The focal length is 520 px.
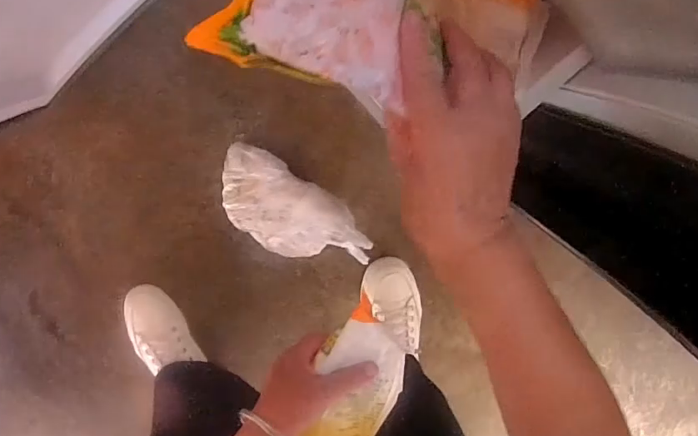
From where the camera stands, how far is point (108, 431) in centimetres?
84.0

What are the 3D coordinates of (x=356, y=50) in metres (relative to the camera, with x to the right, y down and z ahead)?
(0.006, -0.096, 0.283)

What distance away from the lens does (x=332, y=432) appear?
468mm

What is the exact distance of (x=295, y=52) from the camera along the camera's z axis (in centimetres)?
28.2

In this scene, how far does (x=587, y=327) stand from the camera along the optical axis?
0.94 meters

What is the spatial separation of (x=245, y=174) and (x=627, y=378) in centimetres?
87.0

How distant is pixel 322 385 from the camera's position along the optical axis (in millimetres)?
465

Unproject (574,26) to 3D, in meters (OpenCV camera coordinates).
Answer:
(0.196, -0.166, 0.388)

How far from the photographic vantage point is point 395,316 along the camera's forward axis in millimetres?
769

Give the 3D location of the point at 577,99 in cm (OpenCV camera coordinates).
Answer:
(19.4, -10.3, 39.6)

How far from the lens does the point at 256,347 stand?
814mm

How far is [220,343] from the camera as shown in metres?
0.80

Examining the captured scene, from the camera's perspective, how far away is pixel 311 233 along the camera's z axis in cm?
70.1
